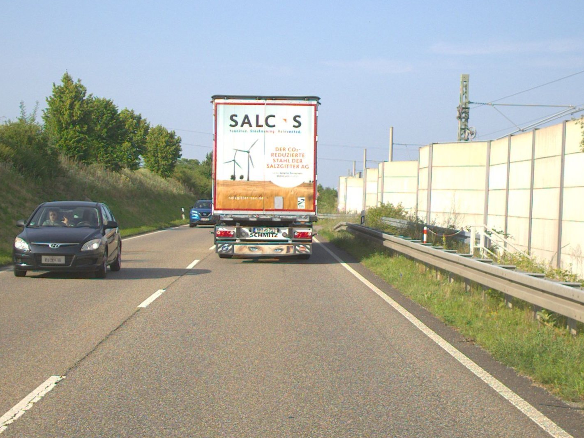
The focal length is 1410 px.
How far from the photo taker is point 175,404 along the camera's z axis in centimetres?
1045

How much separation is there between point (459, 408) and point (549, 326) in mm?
5219

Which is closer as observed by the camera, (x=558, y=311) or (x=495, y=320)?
(x=558, y=311)

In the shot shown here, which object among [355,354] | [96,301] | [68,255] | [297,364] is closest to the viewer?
[297,364]

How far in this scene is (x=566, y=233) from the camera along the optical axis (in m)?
44.4

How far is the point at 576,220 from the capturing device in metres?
43.1

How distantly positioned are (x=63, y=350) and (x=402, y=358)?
3.34 meters

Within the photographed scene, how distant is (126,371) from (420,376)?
8.46 feet

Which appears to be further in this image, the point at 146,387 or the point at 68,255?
the point at 68,255

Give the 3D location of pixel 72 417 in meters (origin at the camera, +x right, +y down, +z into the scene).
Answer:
(-1.51, 1.36, 9.68)

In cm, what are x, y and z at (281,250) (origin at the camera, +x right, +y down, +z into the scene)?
(-25, 73, 3326)

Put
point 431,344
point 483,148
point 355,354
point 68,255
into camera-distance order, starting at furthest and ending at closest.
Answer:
point 483,148, point 68,255, point 431,344, point 355,354

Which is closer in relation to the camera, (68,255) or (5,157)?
(68,255)

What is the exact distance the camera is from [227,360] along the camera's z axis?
13323 mm

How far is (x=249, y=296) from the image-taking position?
21985 mm

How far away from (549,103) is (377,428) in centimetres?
5788

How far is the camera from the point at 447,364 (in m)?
13.2

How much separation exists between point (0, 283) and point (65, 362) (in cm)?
1124

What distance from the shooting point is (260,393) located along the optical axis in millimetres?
10976

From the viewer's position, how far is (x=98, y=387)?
11.1 metres

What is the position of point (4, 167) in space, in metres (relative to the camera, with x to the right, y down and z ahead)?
(-12.28, -2.21, 60.10)

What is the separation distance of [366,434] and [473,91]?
5744 centimetres

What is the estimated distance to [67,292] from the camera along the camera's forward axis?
21.8m
